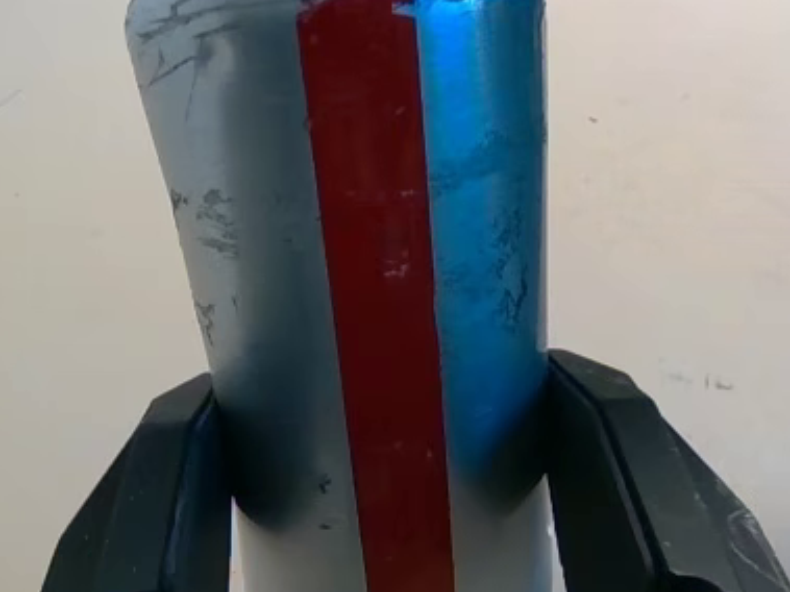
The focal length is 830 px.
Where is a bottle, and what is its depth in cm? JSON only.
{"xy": [336, 13], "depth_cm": 7.7}
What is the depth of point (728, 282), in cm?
32.0
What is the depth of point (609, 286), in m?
0.324
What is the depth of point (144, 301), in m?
0.334
